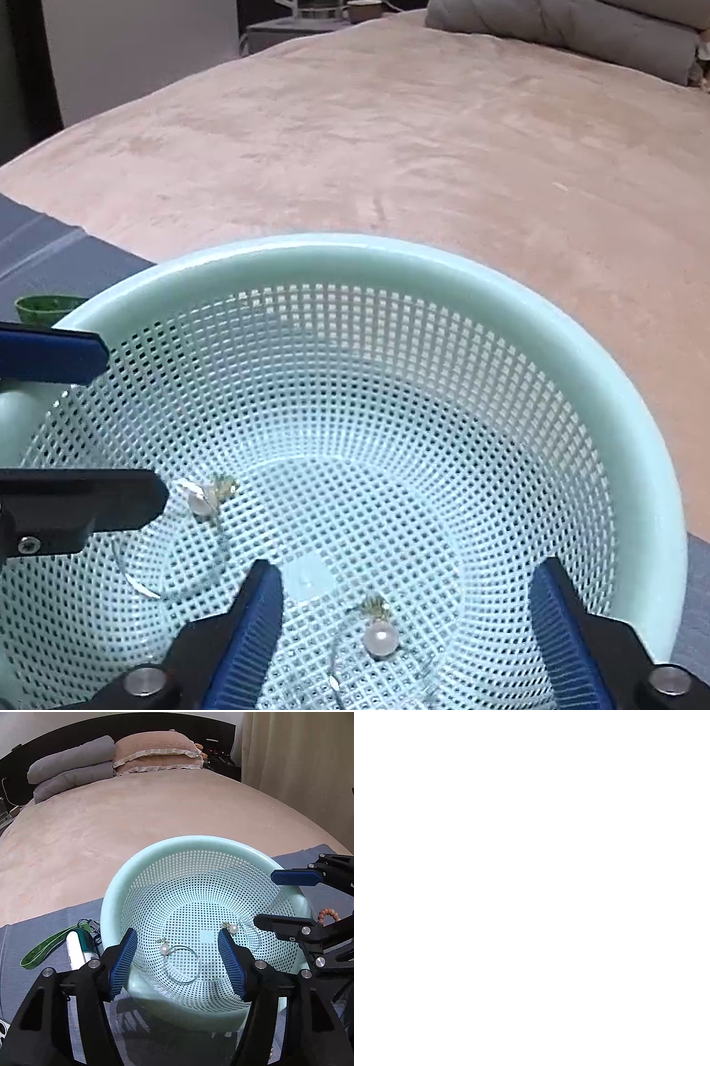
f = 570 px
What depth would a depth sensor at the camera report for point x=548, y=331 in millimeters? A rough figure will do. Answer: 177 millimetres from the camera.
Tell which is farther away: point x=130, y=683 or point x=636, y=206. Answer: Point x=636, y=206, it's more distant.
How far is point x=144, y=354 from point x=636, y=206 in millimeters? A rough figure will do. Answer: It's about 395 millimetres.
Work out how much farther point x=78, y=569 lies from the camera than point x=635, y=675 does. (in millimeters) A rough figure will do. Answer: by 104 millimetres
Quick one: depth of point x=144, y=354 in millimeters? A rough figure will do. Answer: Roughly 203 millimetres.
